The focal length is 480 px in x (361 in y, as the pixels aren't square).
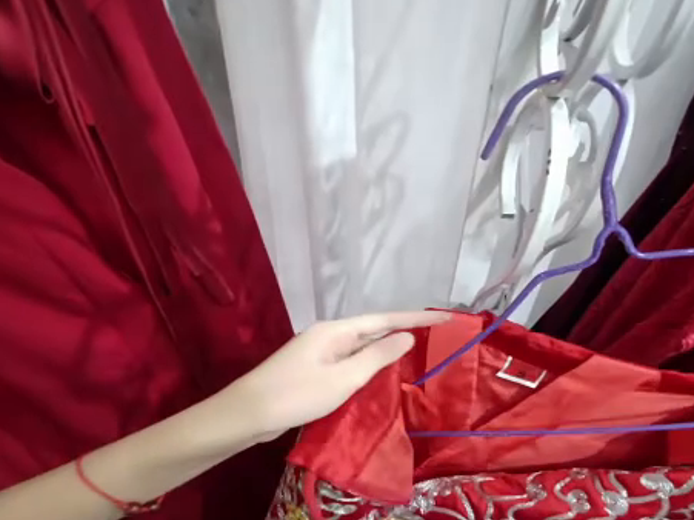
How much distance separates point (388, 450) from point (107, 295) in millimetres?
252

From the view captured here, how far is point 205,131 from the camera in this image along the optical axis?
0.46 metres

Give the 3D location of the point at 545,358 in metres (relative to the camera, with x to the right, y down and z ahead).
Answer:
(0.142, 0.093, 0.325)

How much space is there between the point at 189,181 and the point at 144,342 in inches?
7.11

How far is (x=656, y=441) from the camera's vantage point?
332mm

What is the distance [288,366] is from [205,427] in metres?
0.05

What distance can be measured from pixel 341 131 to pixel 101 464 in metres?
0.47

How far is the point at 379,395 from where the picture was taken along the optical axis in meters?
0.24

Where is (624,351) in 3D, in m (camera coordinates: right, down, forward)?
(0.245, 0.107, 0.400)

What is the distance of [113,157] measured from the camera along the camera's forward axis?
35.1 centimetres

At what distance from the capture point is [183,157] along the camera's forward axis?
0.42 metres

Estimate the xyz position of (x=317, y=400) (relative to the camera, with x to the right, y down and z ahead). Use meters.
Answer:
(-0.014, 0.089, 0.221)

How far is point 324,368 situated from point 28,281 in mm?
217

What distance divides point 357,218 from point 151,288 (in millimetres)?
336

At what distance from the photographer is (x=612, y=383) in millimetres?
310

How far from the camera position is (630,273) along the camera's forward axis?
463 mm

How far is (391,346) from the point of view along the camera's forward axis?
263 mm

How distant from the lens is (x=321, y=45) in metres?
0.48
